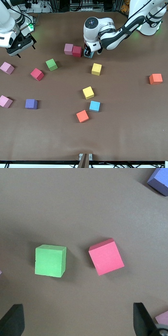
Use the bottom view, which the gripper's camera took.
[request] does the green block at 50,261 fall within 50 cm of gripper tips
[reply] yes
